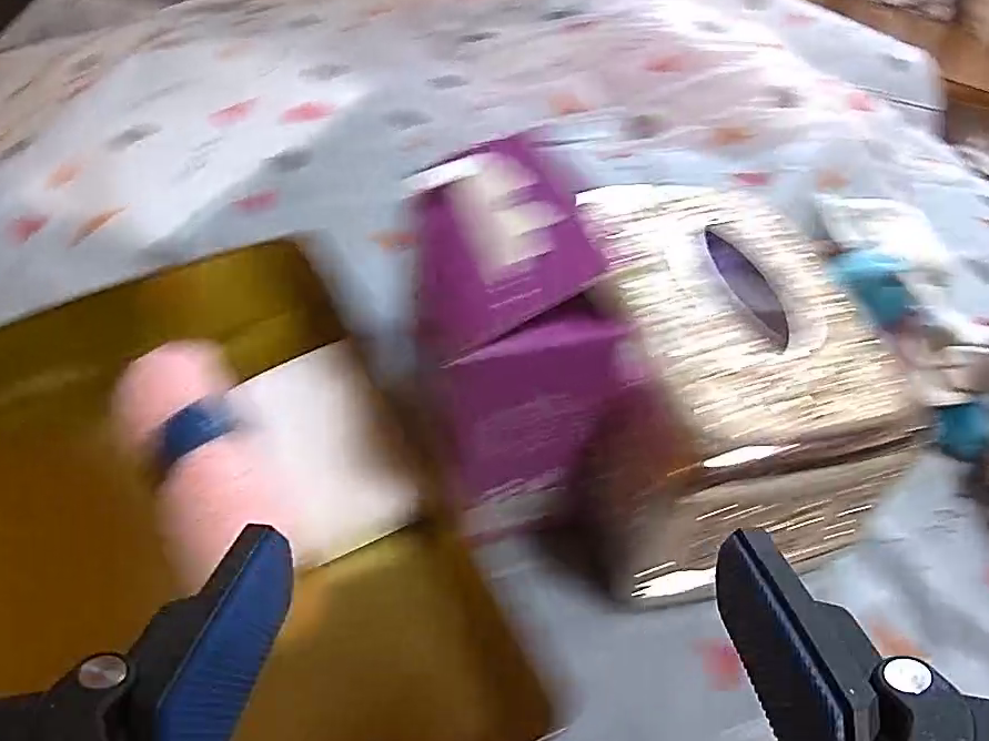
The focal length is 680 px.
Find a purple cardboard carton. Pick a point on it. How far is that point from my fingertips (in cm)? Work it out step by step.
Where the fingertips would meet: pixel (500, 525), depth ≈ 13.1 cm
Purple cardboard carton: pixel (516, 351), depth ≈ 20.7 cm
Forward = object depth - fingertip depth = 20.7 - 13.1 = 7.6 cm
Right of the fingertips ≈ 0.5 cm
Down from the fingertips ≈ -3.4 cm
Total distance = √(forward² + right² + down²) = √(7.6² + 0.5² + (-3.4)²) = 8.3 cm
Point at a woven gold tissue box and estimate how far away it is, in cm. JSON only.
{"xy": [769, 412], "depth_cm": 21.9}
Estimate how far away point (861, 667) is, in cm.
7.2
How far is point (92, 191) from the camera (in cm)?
44.8
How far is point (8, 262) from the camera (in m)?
0.403
